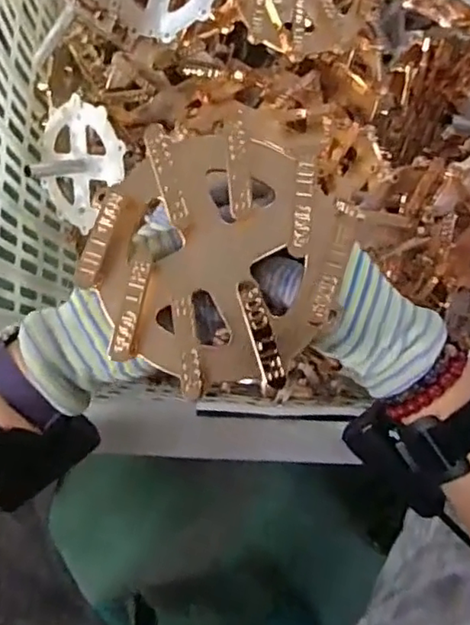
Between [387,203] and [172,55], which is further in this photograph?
[172,55]

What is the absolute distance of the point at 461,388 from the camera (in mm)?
350

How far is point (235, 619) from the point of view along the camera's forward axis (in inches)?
29.99

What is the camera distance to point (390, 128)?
1.931ft

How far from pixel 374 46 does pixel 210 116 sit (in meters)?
0.173

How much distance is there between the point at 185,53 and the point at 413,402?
41.0 centimetres

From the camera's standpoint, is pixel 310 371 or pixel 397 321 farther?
pixel 310 371

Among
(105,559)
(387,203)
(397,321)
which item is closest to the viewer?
(397,321)

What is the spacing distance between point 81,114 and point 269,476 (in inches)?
19.78

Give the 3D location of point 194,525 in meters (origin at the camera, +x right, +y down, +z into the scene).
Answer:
(-0.053, 0.269, 0.805)

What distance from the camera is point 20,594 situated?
426 mm

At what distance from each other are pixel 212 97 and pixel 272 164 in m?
0.331

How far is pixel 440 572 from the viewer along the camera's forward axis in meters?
0.456

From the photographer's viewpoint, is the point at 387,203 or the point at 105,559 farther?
the point at 105,559

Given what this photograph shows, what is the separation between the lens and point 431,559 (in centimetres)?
47.5

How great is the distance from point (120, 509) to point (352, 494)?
294mm

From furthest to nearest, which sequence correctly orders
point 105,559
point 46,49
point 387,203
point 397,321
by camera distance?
point 105,559 → point 46,49 → point 387,203 → point 397,321

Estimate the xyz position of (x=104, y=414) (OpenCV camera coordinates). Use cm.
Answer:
(-9.1, 7.0, 43.1)

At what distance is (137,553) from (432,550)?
16.98 inches

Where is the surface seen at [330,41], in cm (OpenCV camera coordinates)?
(8.4, -24.0, 52.2)

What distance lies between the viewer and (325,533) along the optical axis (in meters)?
0.769

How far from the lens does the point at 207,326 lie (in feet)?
1.085

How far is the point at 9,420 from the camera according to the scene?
0.328 meters
